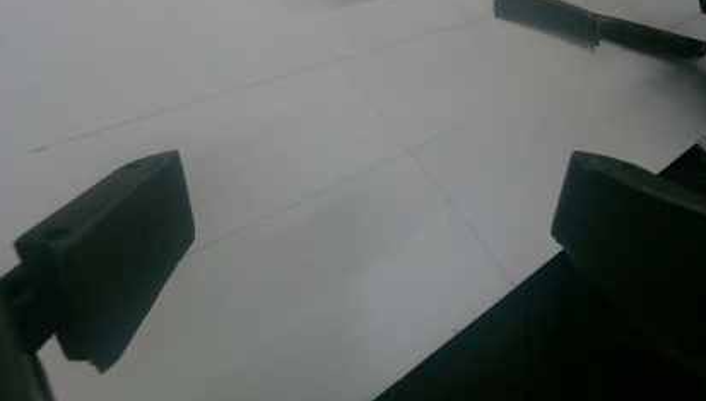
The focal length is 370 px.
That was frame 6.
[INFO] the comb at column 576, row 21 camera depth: 14.7 inches.
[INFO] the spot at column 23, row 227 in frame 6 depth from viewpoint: 7.0 inches.
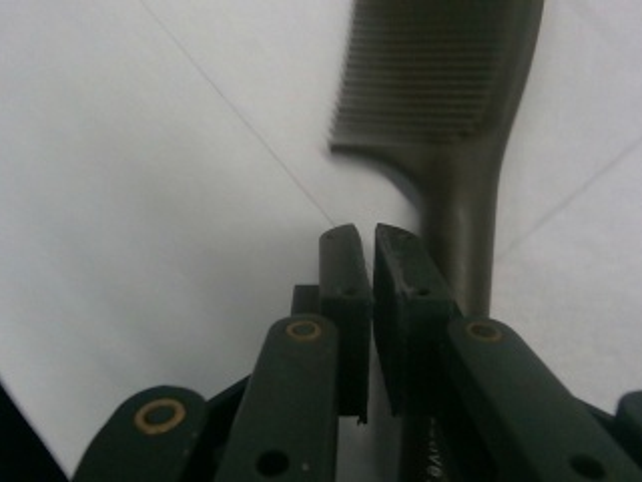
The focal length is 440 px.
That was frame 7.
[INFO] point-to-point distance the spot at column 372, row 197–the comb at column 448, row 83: 1.5 inches.
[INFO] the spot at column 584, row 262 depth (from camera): 4.6 inches.
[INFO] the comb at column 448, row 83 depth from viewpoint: 4.7 inches.
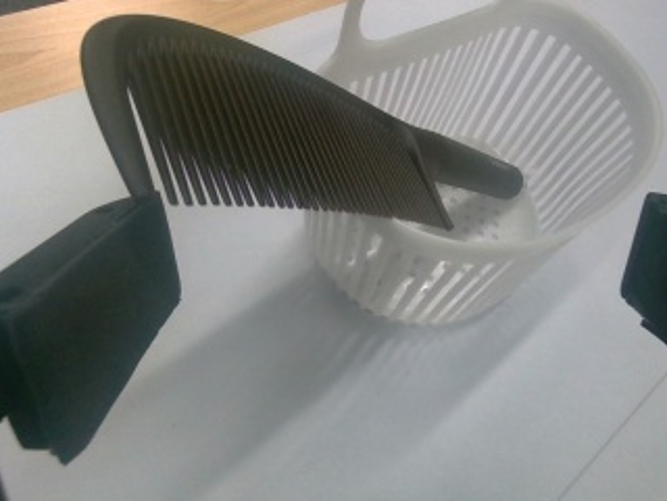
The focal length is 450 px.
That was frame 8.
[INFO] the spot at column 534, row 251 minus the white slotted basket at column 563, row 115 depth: -2.8 inches.
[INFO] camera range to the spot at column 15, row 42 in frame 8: 11.4 inches.
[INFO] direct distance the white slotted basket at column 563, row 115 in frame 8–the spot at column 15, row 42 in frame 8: 12.5 inches.
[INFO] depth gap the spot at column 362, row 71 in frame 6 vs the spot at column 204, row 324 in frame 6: 4.2 inches.
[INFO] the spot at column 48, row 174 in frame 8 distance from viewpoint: 9.0 inches.
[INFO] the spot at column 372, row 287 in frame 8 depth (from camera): 7.0 inches.
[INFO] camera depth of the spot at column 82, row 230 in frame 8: 2.8 inches.
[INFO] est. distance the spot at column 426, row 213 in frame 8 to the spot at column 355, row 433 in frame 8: 3.9 inches.
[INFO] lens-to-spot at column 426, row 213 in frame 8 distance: 5.8 inches.
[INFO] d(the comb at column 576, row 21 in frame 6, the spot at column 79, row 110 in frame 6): 17.2 inches.
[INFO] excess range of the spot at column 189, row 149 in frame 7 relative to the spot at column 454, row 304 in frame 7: 2.3 inches.
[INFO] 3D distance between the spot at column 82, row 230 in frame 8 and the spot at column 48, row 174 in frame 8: 7.4 inches.
